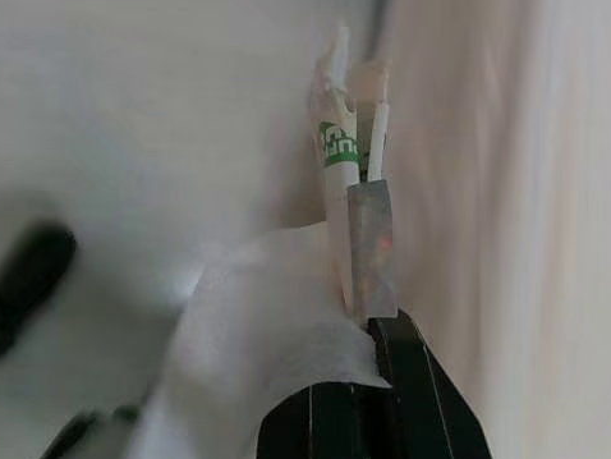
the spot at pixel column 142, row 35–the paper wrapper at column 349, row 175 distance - 87.7 centimeters
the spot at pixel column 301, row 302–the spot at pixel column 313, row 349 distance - 2.1 centimeters
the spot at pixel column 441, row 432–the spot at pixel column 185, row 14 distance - 92.3 centimeters
